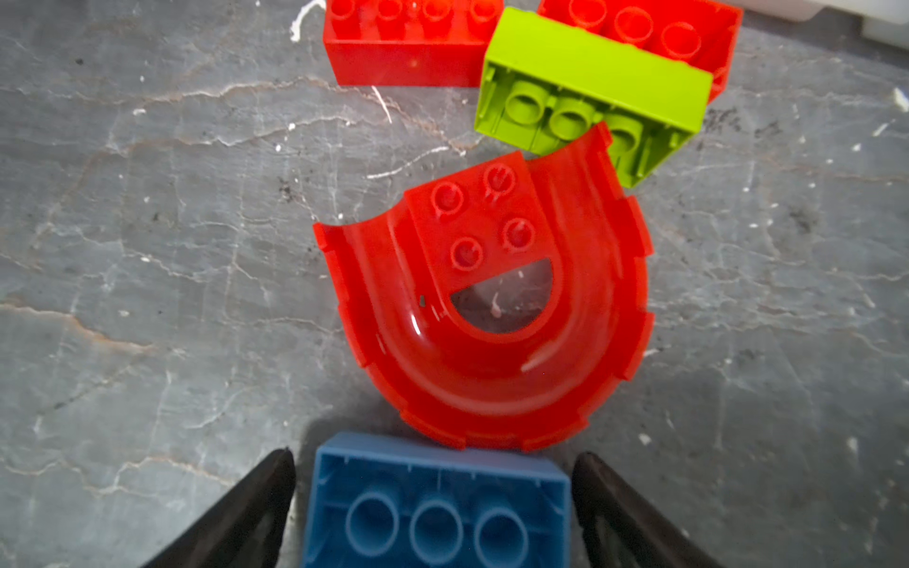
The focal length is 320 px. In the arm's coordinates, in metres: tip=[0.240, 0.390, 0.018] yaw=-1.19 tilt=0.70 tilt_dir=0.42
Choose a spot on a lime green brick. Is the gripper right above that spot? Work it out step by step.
Lime green brick: at (590, 74)
Spot straight below the gripper: (431, 465)
Error right in the image ≈ 0.047 m
Error up in the image ≈ 0.105 m
Image right, in the arm's axes = (cos(yaw), sin(yaw)) = (cos(-1.19), sin(-1.19)) = (0.372, -0.928)
Image up, in the arm's axes = (-sin(yaw), cos(yaw)) = (0.928, 0.372)
Move = error right × image right + error up × image up = 0.047 × (0.372, -0.928) + 0.105 × (0.928, 0.372) = (0.115, -0.005) m
Target = tip + move = (0.240, 0.390) + (0.115, -0.005) = (0.355, 0.385) m
Length of the move = √(0.115² + (-0.005)²) = 0.115 m
Lined up (within 0.02 m)? 0.115 ≥ 0.02, so no
